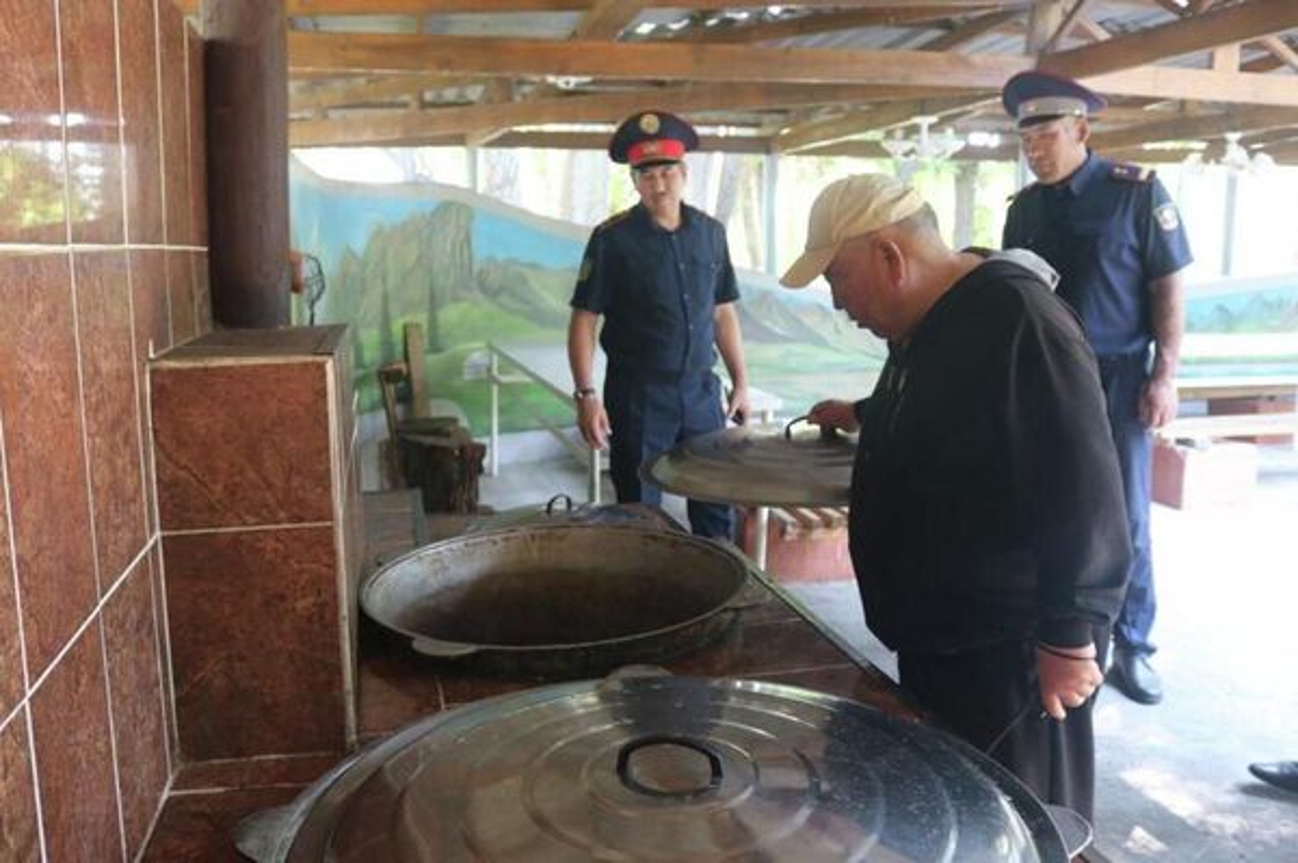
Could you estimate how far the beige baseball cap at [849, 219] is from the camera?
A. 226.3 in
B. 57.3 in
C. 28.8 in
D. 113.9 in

D

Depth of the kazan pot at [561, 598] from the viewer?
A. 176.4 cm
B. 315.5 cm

B

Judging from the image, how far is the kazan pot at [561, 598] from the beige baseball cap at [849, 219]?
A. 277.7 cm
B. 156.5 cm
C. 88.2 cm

C

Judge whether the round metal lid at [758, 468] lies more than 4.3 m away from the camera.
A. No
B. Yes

A

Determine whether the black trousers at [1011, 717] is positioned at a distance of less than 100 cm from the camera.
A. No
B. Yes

A

